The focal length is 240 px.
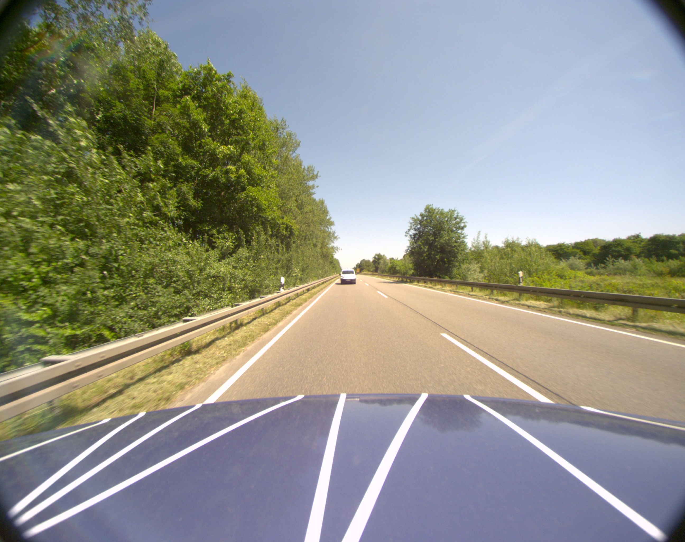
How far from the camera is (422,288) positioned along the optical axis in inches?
780

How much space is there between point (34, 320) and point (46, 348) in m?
0.72

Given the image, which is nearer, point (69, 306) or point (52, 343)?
point (52, 343)

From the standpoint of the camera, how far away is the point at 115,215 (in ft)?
17.5

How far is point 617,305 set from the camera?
622 cm

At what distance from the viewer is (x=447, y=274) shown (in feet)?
86.2

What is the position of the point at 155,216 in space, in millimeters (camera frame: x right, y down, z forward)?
(-6185, -1876, 7910)

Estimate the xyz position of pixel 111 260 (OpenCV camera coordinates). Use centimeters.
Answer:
(-581, -34, 603)

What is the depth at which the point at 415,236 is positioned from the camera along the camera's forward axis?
29.2 m

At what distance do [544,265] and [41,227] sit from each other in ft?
133

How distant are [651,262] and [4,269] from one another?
9458cm

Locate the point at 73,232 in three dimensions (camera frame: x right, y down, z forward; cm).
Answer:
(-577, -87, 513)

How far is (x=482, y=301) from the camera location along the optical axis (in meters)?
11.5

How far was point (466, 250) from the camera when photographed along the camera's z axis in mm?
26612

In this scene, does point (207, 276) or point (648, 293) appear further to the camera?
point (648, 293)

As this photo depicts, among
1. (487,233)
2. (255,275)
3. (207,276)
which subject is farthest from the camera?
(487,233)

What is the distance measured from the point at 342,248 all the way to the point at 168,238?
48692 millimetres

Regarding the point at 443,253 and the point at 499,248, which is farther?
the point at 499,248

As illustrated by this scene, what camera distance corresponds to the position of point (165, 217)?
986 centimetres

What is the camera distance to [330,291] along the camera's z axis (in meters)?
19.3

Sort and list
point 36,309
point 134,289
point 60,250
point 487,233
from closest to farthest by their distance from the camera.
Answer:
point 36,309, point 60,250, point 134,289, point 487,233

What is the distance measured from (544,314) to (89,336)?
1199cm

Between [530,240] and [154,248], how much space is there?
124 feet
